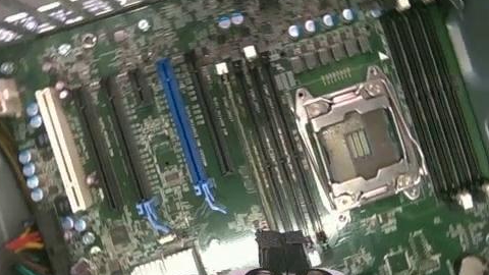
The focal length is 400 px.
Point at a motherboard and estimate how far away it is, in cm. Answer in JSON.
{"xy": [215, 115], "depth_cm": 28.4}
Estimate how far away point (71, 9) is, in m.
0.254
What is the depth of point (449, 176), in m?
0.295
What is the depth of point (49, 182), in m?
0.282
